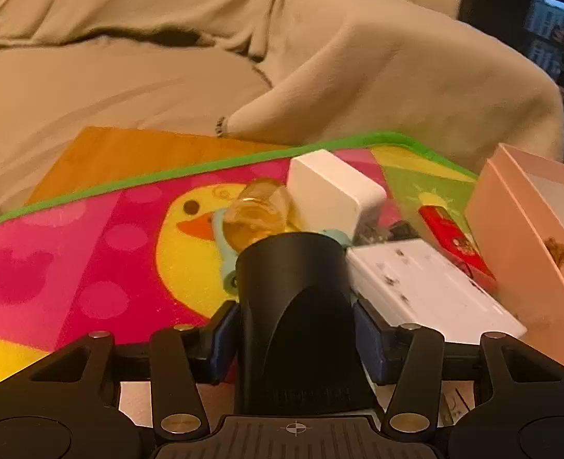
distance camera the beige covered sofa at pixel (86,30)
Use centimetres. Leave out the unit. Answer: 73.2
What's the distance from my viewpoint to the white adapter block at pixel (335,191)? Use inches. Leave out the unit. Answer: 7.8
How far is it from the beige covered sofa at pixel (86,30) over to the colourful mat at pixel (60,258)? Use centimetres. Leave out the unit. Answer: 80.5
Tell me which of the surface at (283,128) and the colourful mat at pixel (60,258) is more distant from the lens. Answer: surface at (283,128)
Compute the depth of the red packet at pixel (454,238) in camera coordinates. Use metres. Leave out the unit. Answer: 0.240
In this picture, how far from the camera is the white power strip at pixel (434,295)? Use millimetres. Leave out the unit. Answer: 147
